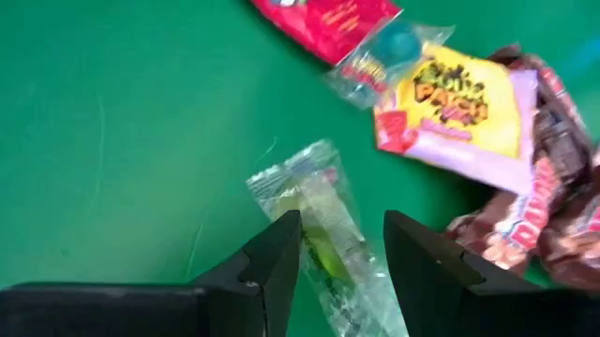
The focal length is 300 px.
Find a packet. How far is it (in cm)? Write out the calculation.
Position in the image: (455, 113)
Endpoints: (387, 94), (531, 133)
Size in pixels = sqrt((531 - 387)^2 + (133 - 94)^2) = 149 px
True size ≈ 7.6 cm
Distance = focal length * true size / size in pixels = 300 * 7.6 / 149 = 15.3 cm
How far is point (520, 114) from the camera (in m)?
0.156
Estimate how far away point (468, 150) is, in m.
0.141
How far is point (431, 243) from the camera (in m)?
0.076
